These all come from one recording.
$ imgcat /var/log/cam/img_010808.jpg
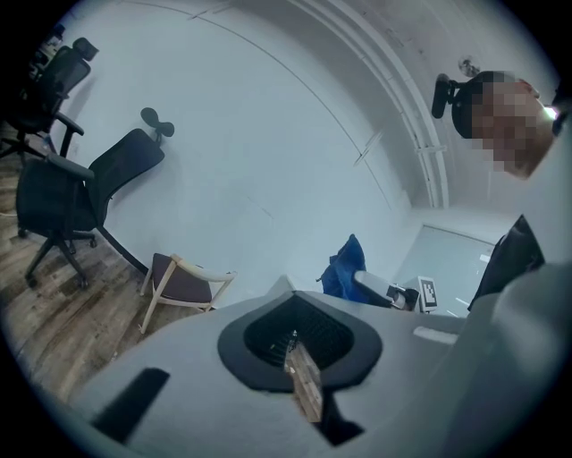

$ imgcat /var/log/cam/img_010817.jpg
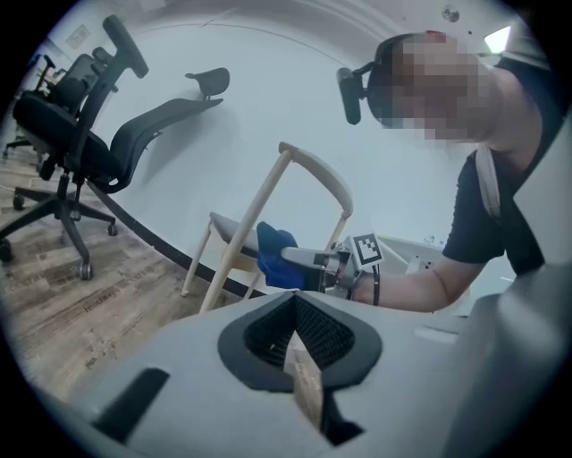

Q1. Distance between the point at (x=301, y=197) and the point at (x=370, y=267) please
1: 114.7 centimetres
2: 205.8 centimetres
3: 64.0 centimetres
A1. 3

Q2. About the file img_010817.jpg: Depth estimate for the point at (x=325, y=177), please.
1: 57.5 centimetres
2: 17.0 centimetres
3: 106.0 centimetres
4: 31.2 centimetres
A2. 4

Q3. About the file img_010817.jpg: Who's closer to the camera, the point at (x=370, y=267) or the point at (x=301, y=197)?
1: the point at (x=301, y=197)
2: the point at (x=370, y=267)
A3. 2

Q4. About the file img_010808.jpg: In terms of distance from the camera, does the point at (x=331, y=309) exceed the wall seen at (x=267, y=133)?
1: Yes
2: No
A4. 2

